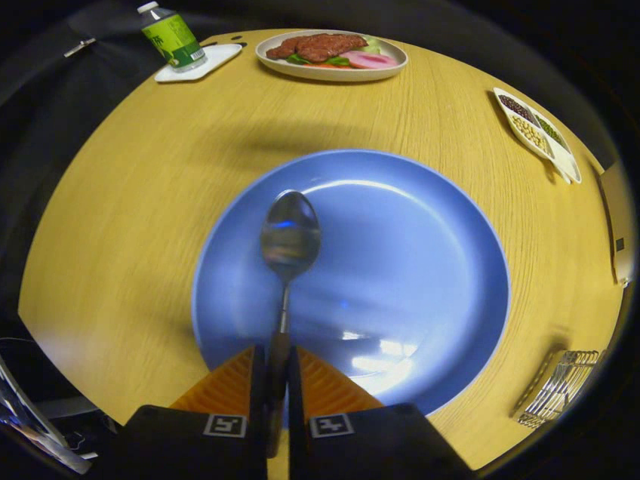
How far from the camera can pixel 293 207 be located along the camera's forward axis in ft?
0.510

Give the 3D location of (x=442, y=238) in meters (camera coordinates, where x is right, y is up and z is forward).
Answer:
(0.089, 0.003, 0.164)

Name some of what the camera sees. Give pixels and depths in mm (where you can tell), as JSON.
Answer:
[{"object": "bottle", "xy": [172, 37]}, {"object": "blue plate", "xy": [393, 275], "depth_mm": 161}, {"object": "spoon", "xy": [288, 238], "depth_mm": 151}, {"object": "wooden table", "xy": [151, 222], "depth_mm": 192}, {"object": "wire cutlery holder", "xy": [558, 387]}]

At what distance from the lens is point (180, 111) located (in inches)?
9.61

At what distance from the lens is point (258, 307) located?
0.153 metres

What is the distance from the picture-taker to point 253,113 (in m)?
0.229

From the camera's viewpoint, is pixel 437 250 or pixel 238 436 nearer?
pixel 238 436

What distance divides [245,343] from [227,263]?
0.205ft

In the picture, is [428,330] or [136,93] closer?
[428,330]

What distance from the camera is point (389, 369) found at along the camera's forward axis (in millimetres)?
139

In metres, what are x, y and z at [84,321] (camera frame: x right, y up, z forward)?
(-0.248, -0.097, 0.159)

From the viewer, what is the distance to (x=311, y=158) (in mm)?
161

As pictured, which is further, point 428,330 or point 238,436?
point 428,330

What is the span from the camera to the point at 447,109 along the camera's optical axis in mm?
231

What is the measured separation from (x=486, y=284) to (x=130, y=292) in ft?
0.956

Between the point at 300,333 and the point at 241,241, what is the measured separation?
81mm

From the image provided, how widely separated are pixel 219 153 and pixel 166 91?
235 millimetres

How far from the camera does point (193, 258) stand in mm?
180
